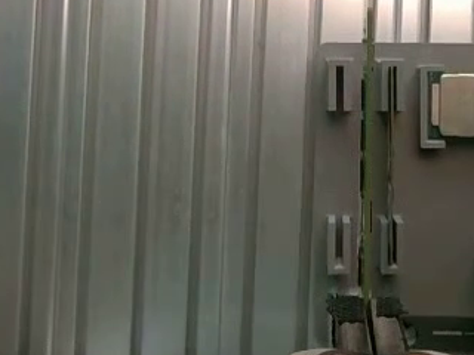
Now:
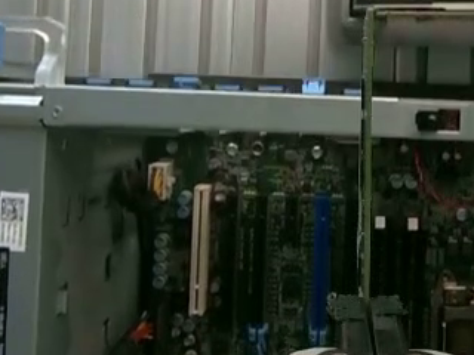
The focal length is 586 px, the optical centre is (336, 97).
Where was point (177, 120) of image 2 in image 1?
out of view
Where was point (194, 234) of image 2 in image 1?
out of view
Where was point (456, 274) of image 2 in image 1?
out of view
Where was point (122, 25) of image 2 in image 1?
[105, 323]
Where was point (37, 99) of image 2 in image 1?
out of view
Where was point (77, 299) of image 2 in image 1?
out of view
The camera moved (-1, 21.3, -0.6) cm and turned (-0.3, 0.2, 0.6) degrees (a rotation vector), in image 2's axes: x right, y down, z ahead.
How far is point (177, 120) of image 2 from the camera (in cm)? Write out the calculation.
Match in image 1: out of view, so can't triangulate
Depth ~ 25.4 cm
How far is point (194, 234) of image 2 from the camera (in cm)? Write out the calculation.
Match in image 1: out of view, so can't triangulate
Depth ~ 38.9 cm
